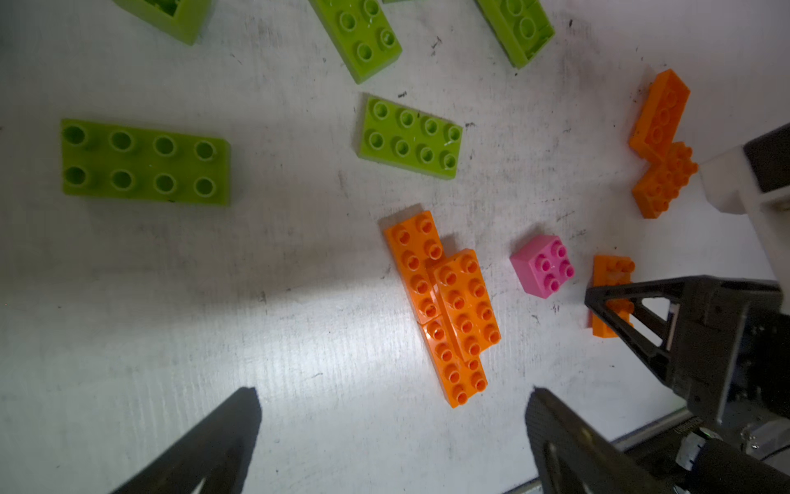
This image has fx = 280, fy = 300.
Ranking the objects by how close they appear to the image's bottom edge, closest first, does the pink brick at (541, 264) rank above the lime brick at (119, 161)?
yes
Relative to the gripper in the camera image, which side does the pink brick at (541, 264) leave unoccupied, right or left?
left
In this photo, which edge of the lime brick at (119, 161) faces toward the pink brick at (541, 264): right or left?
right
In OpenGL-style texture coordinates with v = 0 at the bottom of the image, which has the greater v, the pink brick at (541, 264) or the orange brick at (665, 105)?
the orange brick
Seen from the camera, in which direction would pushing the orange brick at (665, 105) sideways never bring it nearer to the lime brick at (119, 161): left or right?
right
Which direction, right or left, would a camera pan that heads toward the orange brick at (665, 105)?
right
